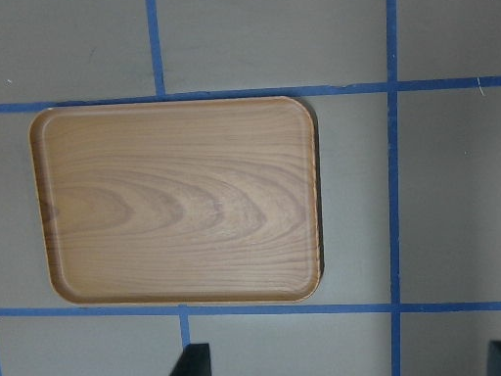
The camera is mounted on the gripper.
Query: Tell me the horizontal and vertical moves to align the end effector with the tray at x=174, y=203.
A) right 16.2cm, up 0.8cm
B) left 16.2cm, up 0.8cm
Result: B
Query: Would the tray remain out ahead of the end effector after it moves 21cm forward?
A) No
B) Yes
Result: B
